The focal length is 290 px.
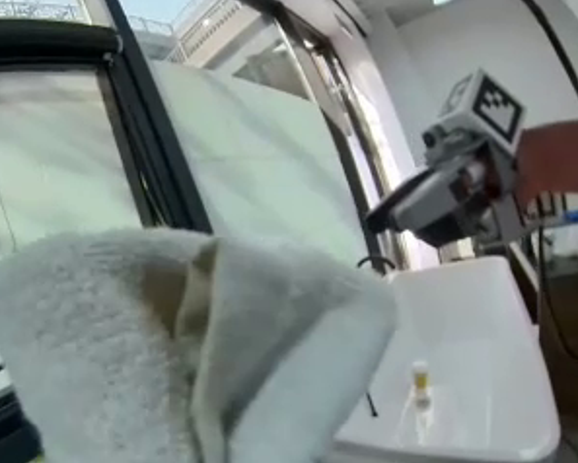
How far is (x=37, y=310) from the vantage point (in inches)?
1.84

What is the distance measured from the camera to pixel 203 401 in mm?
60

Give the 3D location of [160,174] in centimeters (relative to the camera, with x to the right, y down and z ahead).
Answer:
(-32.9, -16.5, 73.8)

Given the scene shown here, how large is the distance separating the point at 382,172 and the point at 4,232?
235.7 cm

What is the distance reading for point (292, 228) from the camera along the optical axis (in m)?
1.27

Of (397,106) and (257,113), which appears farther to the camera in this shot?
(397,106)

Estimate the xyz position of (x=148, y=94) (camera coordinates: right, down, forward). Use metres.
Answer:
(-0.355, -0.397, 0.737)

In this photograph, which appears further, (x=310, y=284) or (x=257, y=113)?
(x=257, y=113)

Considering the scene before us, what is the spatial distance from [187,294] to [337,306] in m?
0.04

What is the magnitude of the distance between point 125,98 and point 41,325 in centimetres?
85.0

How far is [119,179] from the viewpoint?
662 mm

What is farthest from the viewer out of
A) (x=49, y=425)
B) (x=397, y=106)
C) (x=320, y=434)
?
(x=397, y=106)

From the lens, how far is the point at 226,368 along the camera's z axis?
6.6cm

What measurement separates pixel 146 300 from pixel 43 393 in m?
0.03

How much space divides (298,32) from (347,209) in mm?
1384

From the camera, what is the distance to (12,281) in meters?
0.05

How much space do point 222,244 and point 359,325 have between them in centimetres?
4.5

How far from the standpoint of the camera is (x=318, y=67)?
2.12 meters

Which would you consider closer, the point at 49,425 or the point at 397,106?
the point at 49,425

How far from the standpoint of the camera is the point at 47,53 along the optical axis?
50.1 centimetres

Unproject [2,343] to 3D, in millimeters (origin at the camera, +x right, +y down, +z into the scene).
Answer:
(-62, 23, 41)

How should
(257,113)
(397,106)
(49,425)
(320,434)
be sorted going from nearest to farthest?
(49,425) → (320,434) → (257,113) → (397,106)

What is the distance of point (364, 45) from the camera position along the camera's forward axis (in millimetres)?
2715
